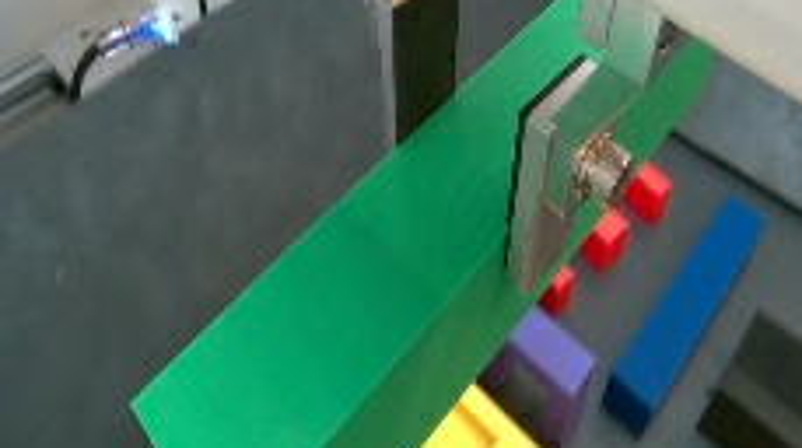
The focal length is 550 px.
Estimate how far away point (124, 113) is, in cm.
39.1
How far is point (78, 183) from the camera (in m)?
0.38
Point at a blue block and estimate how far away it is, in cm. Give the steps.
Pixel: (653, 362)
Edges: (616, 419), (748, 208)
Apparent span = √((748 - 616)² + (419 - 208)²) = 249 px
Real span ≈ 20.1 cm
Distance from the camera = focal length × real span / apparent span = 550 × 20.1 / 249 = 44.4 cm
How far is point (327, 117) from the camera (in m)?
0.48
